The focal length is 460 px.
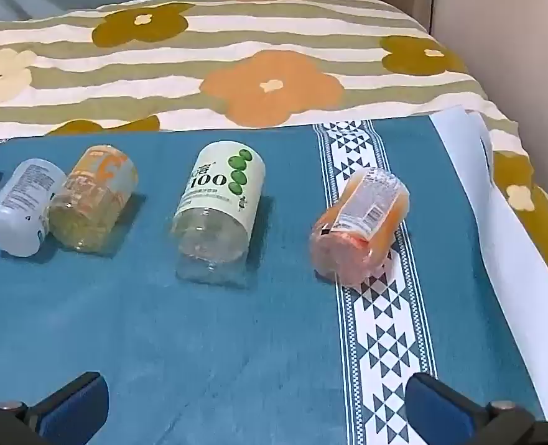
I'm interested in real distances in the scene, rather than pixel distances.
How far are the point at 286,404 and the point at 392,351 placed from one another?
0.289 feet

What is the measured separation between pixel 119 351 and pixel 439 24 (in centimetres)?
143.2

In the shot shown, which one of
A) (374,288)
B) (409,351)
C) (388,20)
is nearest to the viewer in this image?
(409,351)

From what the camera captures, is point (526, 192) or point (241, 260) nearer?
point (241, 260)

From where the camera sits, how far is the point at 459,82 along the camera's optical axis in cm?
89.0

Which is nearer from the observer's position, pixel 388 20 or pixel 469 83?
pixel 469 83

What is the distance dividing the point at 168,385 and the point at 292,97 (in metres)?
0.699

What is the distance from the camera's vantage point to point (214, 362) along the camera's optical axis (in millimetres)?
317

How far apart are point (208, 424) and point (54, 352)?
13.4cm

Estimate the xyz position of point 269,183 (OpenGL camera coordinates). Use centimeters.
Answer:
(-0.5, 3.8, -44.8)

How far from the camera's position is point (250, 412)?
0.292 meters

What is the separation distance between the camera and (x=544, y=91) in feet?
2.876

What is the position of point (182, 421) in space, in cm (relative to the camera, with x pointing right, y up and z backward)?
(-6.1, -13.2, -28.5)

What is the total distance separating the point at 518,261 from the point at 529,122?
2.660ft

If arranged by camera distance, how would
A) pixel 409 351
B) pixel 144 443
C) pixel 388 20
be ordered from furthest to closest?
pixel 388 20
pixel 409 351
pixel 144 443

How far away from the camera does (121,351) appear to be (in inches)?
12.58

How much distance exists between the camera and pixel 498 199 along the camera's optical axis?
354 millimetres

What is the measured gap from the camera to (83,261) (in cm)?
37.7

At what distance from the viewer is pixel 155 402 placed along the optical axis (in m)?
0.293

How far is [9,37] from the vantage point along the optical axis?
1094mm

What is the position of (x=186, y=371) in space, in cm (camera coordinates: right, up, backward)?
(-6.1, -10.5, -31.1)

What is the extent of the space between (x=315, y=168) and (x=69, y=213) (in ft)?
0.789
